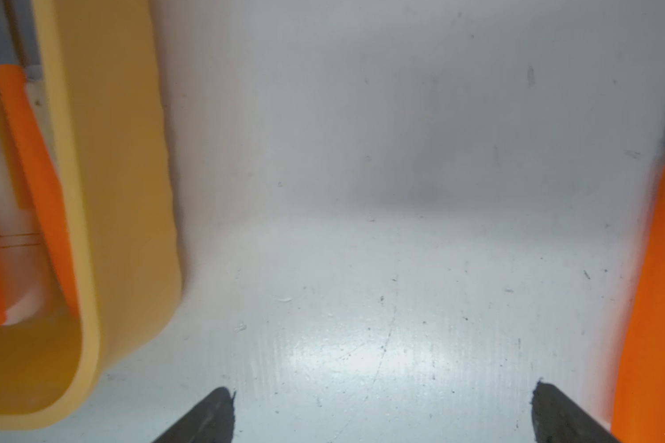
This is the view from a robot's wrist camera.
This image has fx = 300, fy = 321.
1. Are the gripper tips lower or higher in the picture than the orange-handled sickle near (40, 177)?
Lower
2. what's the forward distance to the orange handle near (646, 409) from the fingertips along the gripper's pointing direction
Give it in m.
Around 0.031m
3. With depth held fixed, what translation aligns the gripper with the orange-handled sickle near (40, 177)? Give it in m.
Left 0.184m / up 0.035m
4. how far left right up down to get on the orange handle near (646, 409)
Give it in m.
Right 0.138m / down 0.051m
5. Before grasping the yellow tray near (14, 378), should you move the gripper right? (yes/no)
No
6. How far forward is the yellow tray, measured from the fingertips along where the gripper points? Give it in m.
Around 0.049m
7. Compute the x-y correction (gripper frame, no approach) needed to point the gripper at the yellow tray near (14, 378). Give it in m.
Left 0.192m / down 0.056m
